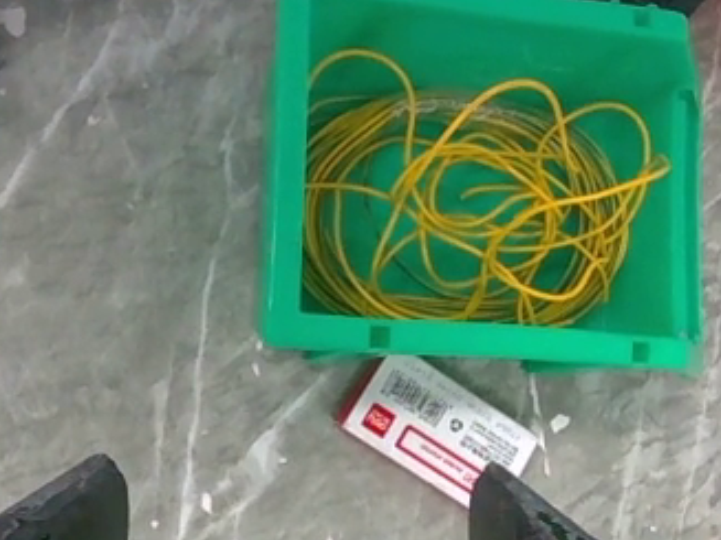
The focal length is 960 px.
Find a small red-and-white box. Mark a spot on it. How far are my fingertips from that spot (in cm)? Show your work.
Where the fingertips would meet: at (296, 472), depth: about 14.9 cm
Small red-and-white box: at (417, 419), depth: about 35.5 cm
Forward = object depth - fingertip depth = 35.5 - 14.9 = 20.6 cm
Right of the fingertips: about 3.7 cm
Down from the fingertips: about 0.5 cm
Total distance = sqrt(forward^2 + right^2 + down^2) = sqrt(20.6^2 + 3.7^2 + 0.5^2) = 20.9 cm
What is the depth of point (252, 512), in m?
0.35
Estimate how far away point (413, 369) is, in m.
0.35
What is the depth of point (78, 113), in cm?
34.9
